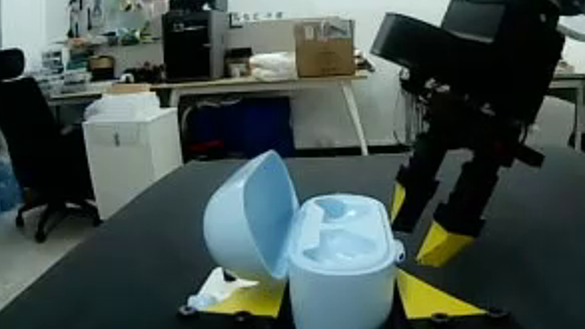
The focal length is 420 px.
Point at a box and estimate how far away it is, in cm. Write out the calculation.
Location: (326, 40)
Opposite edges: (297, 49), (352, 46)
Apparent size = √((352 - 297)² + (49 - 46)²) = 55 px
Physical size ≈ 33.2 cm
Distance = focal length × physical size / apparent size = 420 × 33.2 / 55 = 253.5 cm
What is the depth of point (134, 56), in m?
3.07
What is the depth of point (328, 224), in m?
0.11
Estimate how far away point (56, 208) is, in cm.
209.9
